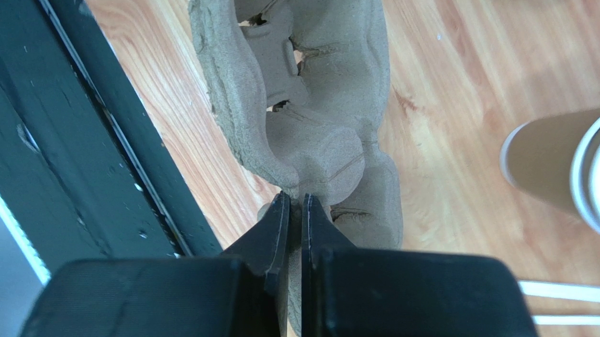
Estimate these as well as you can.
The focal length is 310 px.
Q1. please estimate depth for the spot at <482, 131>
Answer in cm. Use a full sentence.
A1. The spot at <482, 131> sits 26.5 centimeters from the camera.

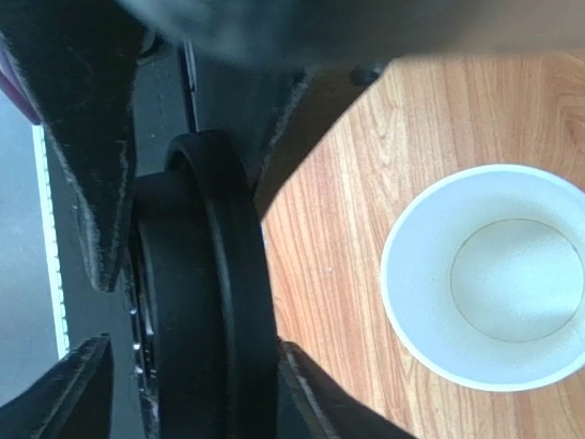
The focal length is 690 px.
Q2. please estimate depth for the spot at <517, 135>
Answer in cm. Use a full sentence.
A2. The spot at <517, 135> sits 37.6 centimeters from the camera.

